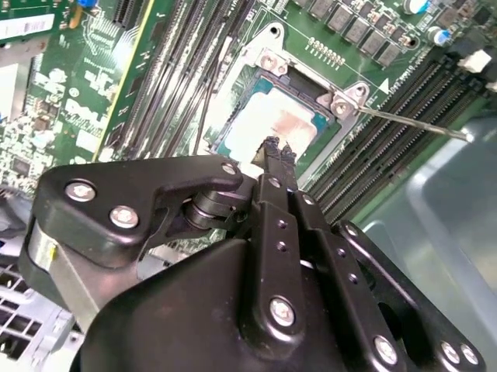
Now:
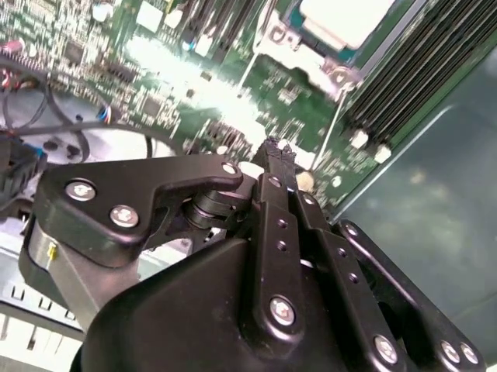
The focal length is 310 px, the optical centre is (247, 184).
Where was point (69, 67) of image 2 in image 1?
[18, 177]
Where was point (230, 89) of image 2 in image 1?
hidden
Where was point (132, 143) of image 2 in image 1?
hidden
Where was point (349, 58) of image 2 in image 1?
hidden
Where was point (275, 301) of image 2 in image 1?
on the gripper
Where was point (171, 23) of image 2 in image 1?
[102, 159]
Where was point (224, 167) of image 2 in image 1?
on the gripper
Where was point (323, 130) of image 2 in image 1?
hidden
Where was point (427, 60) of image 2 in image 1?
[352, 181]
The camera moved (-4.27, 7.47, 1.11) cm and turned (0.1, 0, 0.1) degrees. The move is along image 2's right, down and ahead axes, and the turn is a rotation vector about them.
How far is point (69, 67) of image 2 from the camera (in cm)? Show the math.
Match in image 1: (18, 177)
Lens distortion: small
Without the rotation = (18, 177) rotated by (-0.1, 0, -0.1) degrees = (18, 178)
Parallax in y = 178 - 67 = 111 px
Pixels from centre = 178 - 184 = -6 px
Depth = (focal length × move down - pixels from centre × move ahead) / parallax = (310 × 7.47 - (-6) × 1.11) / 111 = (2315.7 - (-6.66)) / 111 = 2322.36 / 111 = 20.9 cm
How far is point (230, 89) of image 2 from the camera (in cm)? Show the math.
Match in image 1: hidden, so can't triangulate
Estimated depth ≈ 20.6 cm
